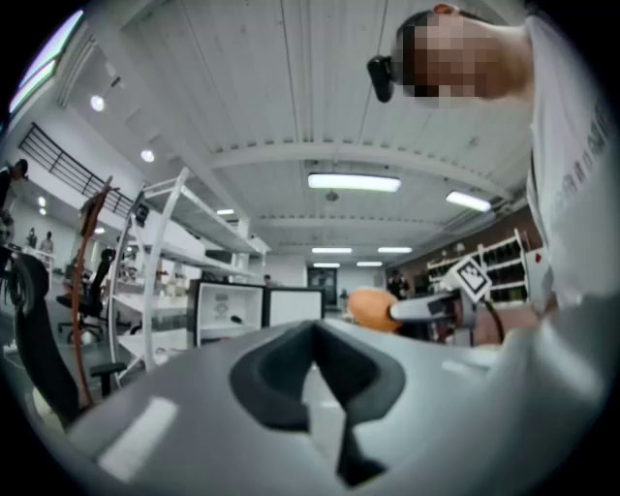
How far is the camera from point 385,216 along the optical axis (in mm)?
3167

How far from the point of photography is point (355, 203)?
2.754 meters

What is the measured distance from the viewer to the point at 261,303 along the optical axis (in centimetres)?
86.7

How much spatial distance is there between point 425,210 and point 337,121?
2.836 metres

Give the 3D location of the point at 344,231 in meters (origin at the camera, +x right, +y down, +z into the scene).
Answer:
(0.920, -0.461, 3.948)

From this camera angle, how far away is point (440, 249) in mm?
3786

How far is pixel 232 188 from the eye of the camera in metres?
2.162

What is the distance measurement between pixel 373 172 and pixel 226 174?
224.2 cm

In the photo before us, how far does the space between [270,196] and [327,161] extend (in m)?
1.255

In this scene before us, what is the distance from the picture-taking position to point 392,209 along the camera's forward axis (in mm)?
2872

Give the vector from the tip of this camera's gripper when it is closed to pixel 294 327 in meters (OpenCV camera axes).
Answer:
(-0.020, 0.003, -0.015)

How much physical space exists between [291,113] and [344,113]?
539 millimetres

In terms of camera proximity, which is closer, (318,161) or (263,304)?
(263,304)

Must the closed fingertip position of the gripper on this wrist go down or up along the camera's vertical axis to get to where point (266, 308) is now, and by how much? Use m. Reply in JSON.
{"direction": "down", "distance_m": 0.317}

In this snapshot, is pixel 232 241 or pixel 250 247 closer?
pixel 232 241

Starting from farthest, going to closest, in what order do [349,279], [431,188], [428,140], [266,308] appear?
1. [349,279]
2. [431,188]
3. [428,140]
4. [266,308]

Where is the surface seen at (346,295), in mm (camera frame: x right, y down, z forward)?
(1393, 1907, 5517)

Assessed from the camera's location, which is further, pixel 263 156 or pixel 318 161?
pixel 318 161

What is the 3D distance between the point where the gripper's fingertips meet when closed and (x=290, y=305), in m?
0.856

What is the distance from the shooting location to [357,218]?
10.845 ft

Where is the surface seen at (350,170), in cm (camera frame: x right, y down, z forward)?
(55.8, -111.0, 190.2)

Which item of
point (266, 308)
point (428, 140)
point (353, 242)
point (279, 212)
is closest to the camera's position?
point (266, 308)

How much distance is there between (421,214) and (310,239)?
3223mm

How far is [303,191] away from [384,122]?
1.592m

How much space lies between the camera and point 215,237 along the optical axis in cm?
177.1

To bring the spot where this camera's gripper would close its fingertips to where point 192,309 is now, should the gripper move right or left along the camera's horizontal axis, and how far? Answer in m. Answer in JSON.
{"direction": "left", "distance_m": 0.617}

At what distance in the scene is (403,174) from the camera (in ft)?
6.198
